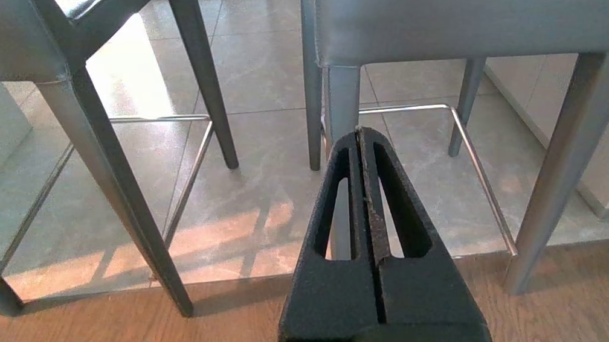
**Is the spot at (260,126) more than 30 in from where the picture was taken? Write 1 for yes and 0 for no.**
1

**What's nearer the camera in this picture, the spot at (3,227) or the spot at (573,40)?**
spot at (573,40)

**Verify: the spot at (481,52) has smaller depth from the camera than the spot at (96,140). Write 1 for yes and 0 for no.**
1

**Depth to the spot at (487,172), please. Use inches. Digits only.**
39.4

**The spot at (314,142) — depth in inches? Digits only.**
38.7

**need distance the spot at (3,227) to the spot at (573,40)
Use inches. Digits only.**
47.2

